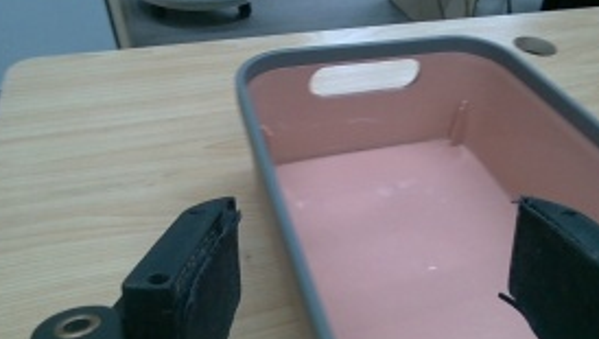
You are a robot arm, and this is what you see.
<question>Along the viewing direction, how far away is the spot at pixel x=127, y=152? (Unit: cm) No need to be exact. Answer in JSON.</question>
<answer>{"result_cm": 38}</answer>
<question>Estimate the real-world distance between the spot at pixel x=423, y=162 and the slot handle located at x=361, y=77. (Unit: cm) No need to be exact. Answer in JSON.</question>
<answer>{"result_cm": 14}</answer>
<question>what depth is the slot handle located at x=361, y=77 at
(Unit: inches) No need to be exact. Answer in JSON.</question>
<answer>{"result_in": 19}</answer>
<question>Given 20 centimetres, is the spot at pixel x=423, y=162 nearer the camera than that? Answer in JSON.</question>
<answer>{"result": false}</answer>
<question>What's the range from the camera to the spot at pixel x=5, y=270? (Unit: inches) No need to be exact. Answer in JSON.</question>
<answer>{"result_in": 11}</answer>
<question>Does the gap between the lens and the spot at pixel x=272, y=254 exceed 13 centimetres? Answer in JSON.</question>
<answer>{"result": true}</answer>
